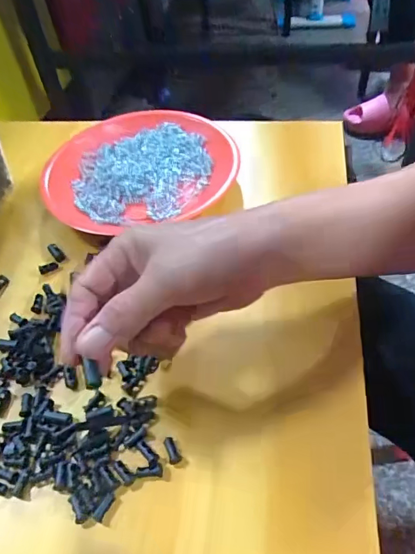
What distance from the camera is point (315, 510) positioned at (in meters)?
0.26

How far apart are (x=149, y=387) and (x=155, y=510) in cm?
7.8

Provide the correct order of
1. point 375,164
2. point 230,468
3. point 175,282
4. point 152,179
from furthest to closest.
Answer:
point 375,164
point 152,179
point 230,468
point 175,282

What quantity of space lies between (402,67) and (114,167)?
1.21m

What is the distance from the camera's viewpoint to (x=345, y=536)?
9.92 inches

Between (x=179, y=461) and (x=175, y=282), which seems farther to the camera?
(x=179, y=461)

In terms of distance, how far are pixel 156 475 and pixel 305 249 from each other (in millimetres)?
168

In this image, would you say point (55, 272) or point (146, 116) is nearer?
point (55, 272)

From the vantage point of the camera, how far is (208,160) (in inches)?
17.49

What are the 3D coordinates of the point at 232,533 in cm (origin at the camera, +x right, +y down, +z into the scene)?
(1.5, 15.0, 25.1)

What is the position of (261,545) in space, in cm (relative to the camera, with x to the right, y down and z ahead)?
(3.1, 15.5, 24.8)

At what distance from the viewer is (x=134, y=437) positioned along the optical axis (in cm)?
28.2

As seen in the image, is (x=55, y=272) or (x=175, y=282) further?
(x=55, y=272)

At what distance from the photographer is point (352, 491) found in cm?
26.7

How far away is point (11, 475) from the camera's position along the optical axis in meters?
0.27

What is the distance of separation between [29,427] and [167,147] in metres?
0.30

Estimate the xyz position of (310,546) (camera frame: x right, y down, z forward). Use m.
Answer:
(0.060, 0.156, 0.249)

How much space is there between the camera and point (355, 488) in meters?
0.27

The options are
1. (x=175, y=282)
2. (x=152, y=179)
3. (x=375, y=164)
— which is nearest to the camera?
(x=175, y=282)

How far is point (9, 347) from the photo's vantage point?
33.2 centimetres

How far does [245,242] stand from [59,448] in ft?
0.59

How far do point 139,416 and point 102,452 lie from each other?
3.2cm

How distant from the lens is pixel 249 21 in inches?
69.81
